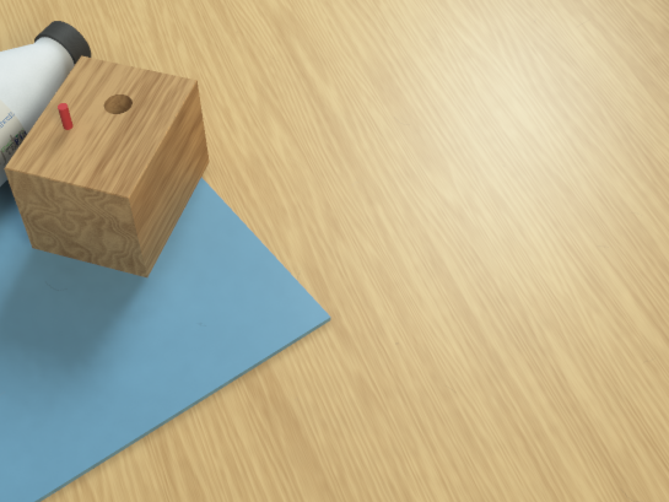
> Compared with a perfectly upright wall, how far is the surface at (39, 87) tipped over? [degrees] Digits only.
31
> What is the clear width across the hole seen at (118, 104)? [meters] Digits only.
0.014
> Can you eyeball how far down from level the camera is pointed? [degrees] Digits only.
51
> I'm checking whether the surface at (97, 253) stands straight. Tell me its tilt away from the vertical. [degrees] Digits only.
0
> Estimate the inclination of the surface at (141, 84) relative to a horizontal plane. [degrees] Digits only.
0
